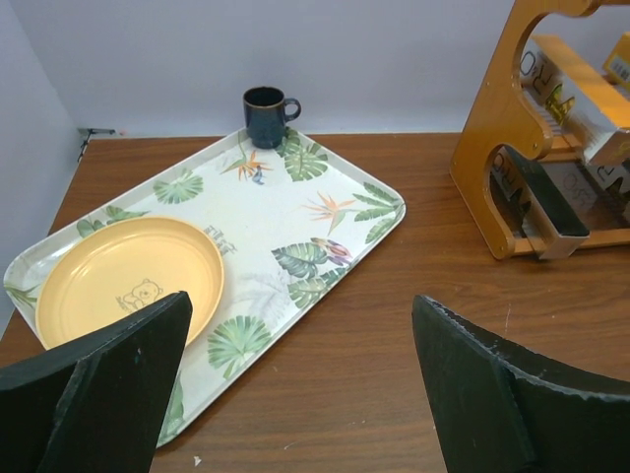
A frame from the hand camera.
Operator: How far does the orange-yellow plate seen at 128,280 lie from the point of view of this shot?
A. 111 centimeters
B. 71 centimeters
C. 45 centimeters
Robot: C
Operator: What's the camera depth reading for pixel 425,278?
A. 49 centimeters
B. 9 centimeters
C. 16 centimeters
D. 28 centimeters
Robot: A
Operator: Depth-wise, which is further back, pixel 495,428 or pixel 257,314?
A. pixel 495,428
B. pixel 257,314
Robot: B
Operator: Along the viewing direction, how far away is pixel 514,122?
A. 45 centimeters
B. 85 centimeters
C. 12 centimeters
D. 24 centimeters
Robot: A
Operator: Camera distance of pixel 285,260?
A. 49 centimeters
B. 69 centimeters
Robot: A
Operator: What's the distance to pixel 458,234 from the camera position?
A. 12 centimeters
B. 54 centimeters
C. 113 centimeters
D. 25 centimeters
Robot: B
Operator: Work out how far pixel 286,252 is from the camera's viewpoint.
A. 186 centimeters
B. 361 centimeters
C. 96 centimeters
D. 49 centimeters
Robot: D
